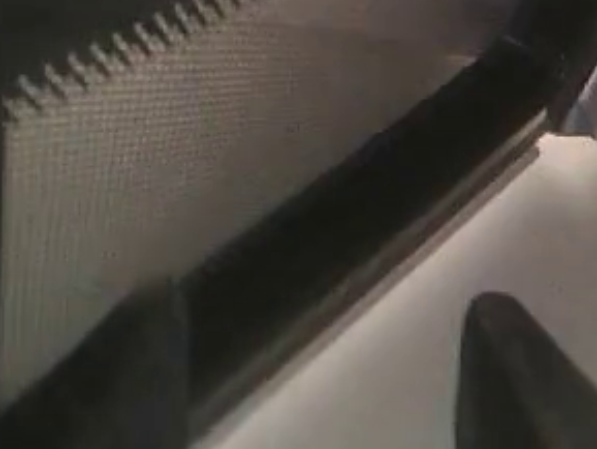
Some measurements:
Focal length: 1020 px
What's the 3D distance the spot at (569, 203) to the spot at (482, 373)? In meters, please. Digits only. 0.328
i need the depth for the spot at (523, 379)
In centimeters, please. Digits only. 9.7
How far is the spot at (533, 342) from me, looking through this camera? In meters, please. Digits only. 0.107
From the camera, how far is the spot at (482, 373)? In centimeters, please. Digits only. 11.0
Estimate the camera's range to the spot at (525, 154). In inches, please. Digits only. 17.1
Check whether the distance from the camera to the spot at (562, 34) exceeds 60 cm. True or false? false
